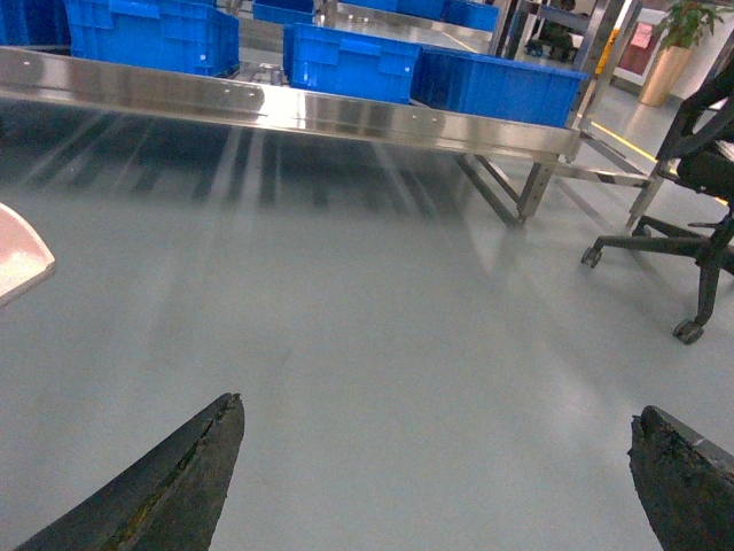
Looking at this photo, what's the depth of the spot at pixel (411,131)? No need to be exact.
Approximately 1.2 meters.
Where in the image do you see a rail, and how far from the camera (in meters)?
(287,110), 1.1 meters
I'm wondering how far the spot at pixel (211,450) is from the spot at pixel (459,115). No need to be exact.
Approximately 1.3 meters.
